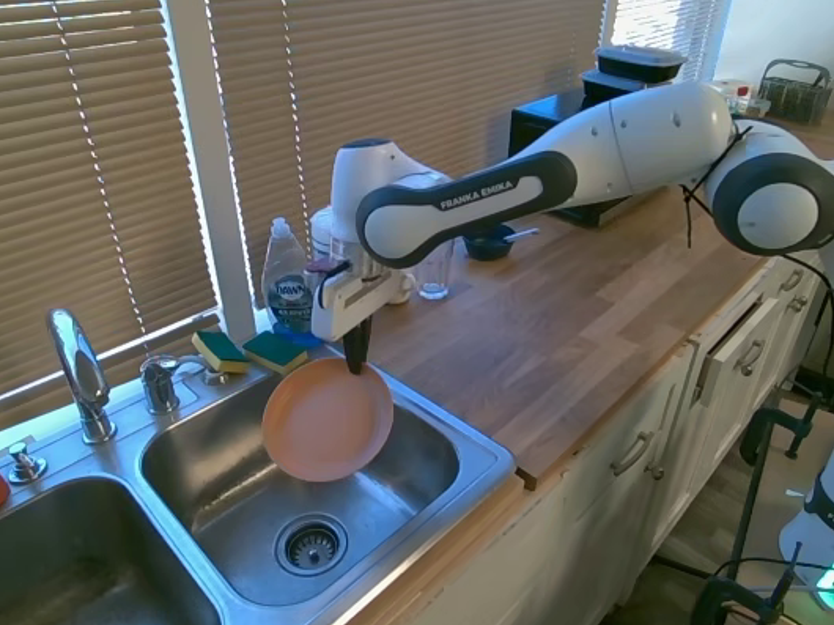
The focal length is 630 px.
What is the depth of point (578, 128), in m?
0.702
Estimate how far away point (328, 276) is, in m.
0.831
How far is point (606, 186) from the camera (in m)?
0.708
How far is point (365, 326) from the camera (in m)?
0.949
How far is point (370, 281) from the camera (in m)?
0.891
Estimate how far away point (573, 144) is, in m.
0.694
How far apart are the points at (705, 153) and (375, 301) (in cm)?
47.8
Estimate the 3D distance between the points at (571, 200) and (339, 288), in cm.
31.7
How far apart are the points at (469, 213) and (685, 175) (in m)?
0.244
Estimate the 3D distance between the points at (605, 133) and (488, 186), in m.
0.138
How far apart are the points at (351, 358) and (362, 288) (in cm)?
12.2
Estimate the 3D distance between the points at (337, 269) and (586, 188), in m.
0.336
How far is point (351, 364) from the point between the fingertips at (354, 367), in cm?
1.3
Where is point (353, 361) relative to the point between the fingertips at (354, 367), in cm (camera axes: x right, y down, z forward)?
-0.1, -1.2, -1.6
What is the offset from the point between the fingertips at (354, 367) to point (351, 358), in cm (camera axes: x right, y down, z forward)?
-0.4, -1.7, -1.8
